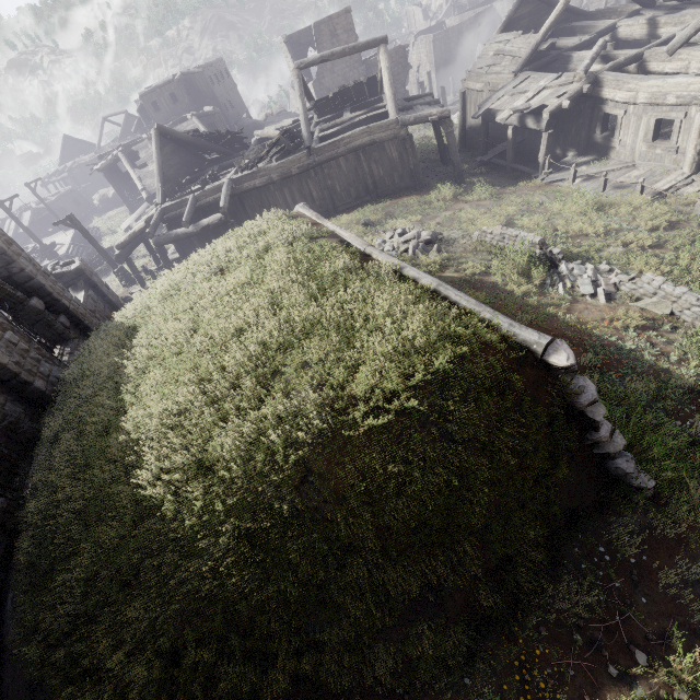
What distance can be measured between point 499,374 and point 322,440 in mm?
2171

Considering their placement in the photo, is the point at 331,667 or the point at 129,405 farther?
the point at 129,405

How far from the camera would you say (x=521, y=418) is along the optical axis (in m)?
4.04

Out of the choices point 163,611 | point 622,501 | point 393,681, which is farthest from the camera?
point 622,501

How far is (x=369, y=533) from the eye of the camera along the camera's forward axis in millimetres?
3791

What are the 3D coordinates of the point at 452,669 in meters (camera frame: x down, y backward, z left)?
(3.61, -3.95, -1.15)

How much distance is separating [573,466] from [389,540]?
8.83 feet

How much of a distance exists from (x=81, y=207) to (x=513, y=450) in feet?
195

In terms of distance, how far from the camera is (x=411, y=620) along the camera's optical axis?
4012 millimetres

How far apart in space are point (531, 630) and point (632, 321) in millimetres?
7104

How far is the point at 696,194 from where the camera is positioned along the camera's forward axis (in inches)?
512

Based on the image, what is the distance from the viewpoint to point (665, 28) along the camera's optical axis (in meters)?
17.2

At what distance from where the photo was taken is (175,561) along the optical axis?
12.2ft

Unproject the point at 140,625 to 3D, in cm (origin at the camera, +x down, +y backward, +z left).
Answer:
(284, -361, 216)

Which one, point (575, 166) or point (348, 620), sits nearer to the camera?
point (348, 620)

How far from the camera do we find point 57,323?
38.7 ft

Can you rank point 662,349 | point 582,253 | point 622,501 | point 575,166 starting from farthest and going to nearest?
point 575,166 > point 582,253 > point 662,349 > point 622,501

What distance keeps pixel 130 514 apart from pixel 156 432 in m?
0.95

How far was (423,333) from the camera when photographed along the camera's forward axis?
14.6 ft

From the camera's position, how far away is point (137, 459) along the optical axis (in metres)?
4.53

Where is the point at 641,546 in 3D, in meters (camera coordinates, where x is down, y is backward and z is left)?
(2.64, -4.70, -3.91)

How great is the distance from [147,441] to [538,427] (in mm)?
4891
